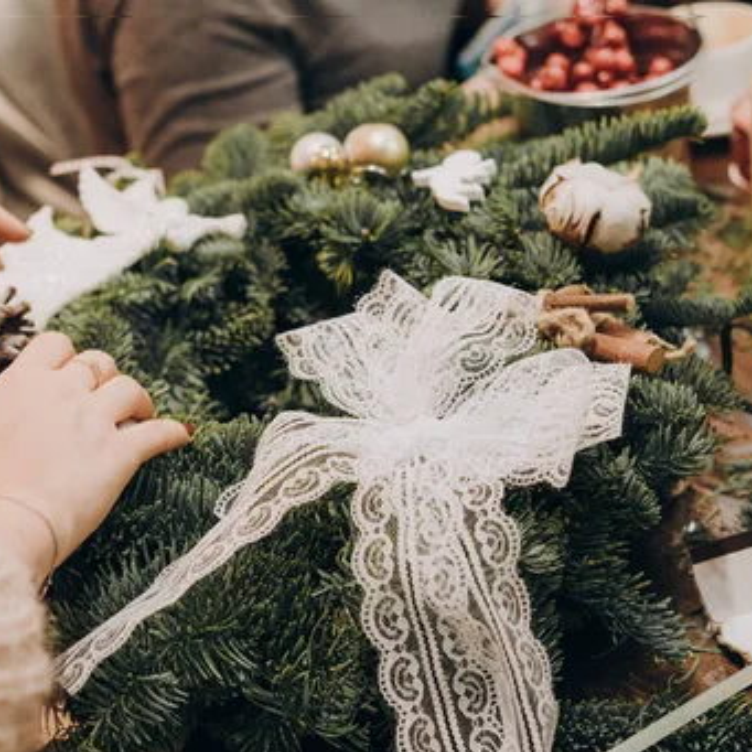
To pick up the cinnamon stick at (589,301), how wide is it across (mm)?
11 mm.
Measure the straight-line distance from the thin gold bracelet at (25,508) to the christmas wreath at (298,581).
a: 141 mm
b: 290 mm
a
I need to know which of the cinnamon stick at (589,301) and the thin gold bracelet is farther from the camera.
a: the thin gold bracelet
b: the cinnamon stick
b
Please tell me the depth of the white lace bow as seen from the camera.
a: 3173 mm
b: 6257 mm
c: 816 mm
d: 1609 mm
c
